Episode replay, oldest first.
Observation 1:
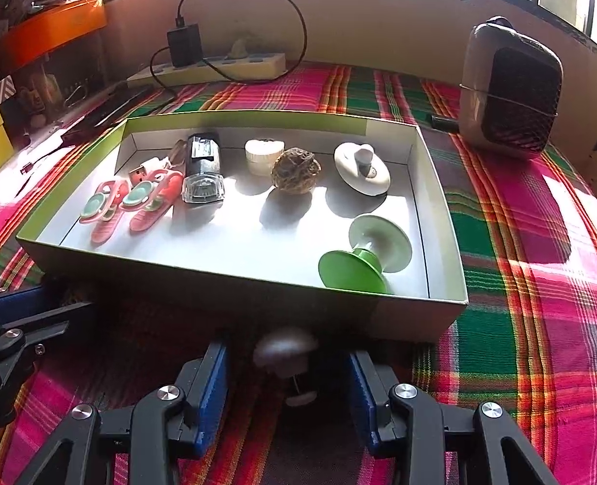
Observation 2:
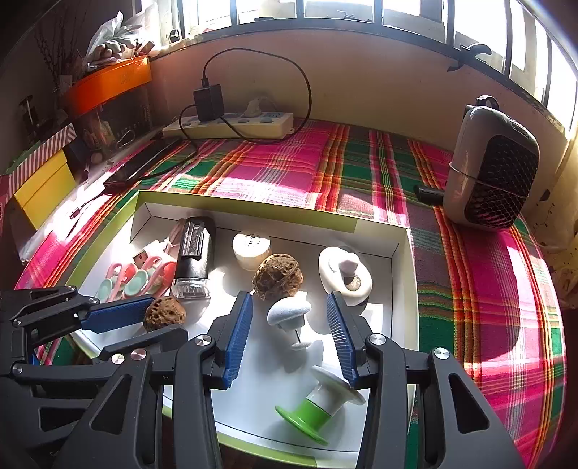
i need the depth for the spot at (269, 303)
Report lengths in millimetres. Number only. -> 142
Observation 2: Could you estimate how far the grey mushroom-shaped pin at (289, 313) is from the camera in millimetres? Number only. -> 115
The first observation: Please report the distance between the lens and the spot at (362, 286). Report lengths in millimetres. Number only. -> 112
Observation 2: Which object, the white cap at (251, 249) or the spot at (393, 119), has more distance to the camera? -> spot at (393, 119)
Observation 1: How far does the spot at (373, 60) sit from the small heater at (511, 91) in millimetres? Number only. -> 291
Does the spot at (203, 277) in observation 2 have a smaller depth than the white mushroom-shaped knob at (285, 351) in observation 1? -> No.
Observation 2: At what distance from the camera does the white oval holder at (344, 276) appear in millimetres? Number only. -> 131
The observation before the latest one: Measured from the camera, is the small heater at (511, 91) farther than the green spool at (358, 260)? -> Yes.
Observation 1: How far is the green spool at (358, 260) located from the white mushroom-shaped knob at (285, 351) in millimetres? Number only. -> 44
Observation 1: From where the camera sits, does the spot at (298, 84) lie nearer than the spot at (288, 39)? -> Yes.
